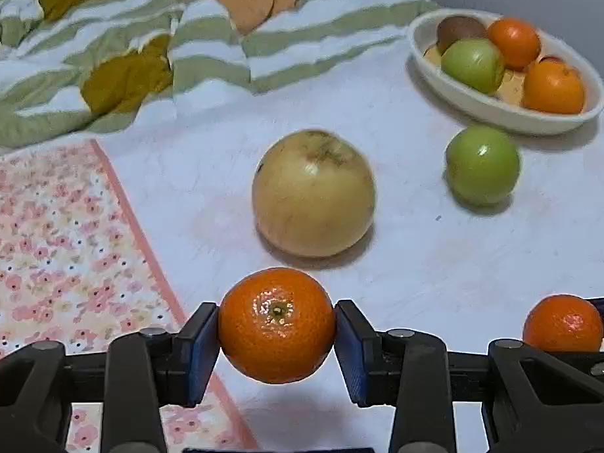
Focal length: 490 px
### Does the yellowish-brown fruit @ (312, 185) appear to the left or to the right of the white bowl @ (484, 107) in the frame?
Left.

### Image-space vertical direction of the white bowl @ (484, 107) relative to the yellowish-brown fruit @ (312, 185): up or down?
Up.

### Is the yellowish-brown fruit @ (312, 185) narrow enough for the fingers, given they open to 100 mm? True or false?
True.

